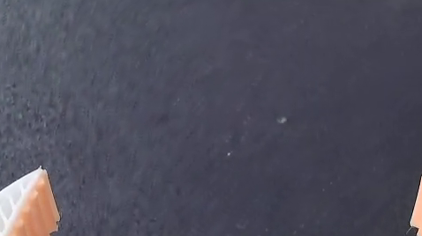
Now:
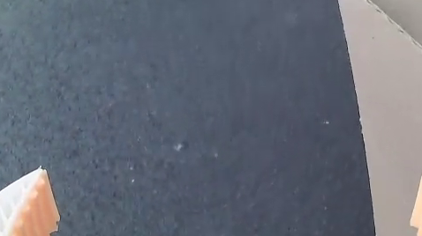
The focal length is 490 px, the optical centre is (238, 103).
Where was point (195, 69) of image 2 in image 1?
[302, 41]
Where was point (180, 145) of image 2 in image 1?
[284, 119]
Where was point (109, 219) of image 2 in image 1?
[197, 194]
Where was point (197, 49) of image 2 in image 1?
[304, 21]
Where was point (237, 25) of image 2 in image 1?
[347, 1]
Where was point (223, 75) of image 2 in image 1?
[332, 50]
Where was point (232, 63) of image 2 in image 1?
[341, 39]
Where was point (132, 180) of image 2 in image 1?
[228, 154]
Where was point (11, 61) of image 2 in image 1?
[94, 16]
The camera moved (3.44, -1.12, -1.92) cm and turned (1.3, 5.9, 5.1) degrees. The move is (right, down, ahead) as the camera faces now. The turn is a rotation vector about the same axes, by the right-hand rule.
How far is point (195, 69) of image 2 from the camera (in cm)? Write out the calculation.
Match in image 1: (302, 41)
Lens distortion: small
With the camera's turn undone = (302, 41) rotated by (-1.3, -5.9, -5.1) degrees = (246, 50)
Shift in x = 246 - 195 = 51 px
Pixels from centre = 246 - 238 = 8 px
Depth = (focal length × move right - pixels from centre × move ahead) / shift = (490 × 3.44 - 8 × (-1.92)) / 51 = (1685.6 - (-15.36)) / 51 = 1700.96 / 51 = 33.4 cm
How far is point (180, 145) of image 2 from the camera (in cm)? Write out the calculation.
Match in image 1: (284, 119)
Lens distortion: small
With the camera's turn undone = (284, 119) rotated by (-1.3, -5.9, -5.1) degrees = (235, 128)
Shift in x = 235 - 180 = 55 px
Pixels from centre = 235 - 238 = -3 px
Depth = (focal length × move right - pixels from centre × move ahead) / shift = (490 × 3.44 - (-3) × (-1.92)) / 55 = (1685.6 - 5.76) / 55 = 1679.84 / 55 = 30.5 cm
